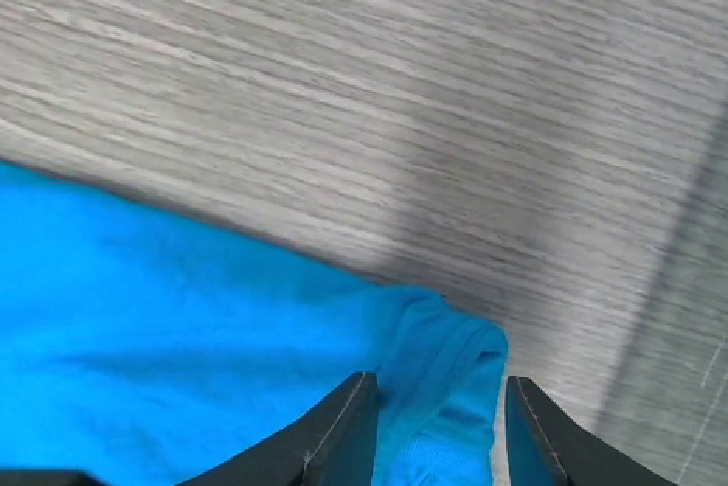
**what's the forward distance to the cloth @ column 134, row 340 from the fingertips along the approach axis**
2.0 cm.

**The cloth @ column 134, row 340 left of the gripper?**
Yes.

